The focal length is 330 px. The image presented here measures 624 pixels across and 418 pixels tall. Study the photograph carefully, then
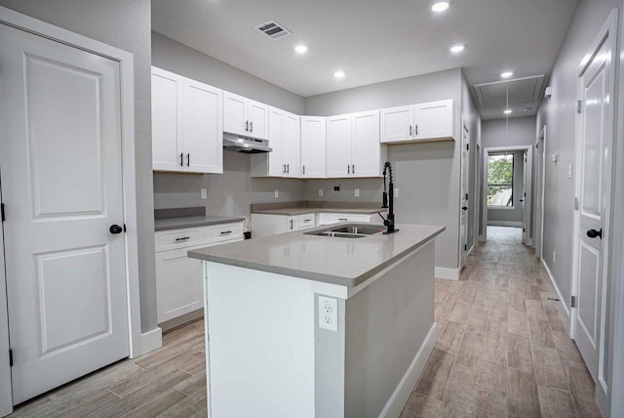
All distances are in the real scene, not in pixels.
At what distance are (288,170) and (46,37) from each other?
3021 mm

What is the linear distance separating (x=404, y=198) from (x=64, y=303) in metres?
4.03

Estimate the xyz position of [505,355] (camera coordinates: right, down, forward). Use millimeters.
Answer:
(1424, 1073, 2418)

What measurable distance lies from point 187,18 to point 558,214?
421 cm

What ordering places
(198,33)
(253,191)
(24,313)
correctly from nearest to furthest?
(24,313) → (198,33) → (253,191)

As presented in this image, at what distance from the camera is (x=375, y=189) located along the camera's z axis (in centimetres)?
501

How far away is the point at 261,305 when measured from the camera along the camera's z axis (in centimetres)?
140

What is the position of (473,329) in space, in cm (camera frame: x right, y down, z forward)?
(140, 105, 286)

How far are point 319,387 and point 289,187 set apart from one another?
420 centimetres

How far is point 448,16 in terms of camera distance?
2986mm

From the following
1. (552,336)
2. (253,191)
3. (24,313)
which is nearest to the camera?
(24,313)

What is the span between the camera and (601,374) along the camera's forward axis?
183cm

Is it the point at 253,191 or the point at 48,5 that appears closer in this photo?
the point at 48,5

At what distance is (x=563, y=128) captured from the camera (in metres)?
3.32

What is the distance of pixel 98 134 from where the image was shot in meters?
2.14

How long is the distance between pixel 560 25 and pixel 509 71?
130 cm

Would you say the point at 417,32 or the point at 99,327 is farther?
the point at 417,32

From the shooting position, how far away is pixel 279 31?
3281 mm

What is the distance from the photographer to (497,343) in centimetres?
261

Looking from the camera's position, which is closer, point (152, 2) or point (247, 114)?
point (152, 2)

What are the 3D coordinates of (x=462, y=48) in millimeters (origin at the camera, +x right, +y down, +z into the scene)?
(1683, -1792, 3670)

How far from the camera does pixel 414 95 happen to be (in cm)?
456

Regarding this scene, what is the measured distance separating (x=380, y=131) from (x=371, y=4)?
6.37 feet
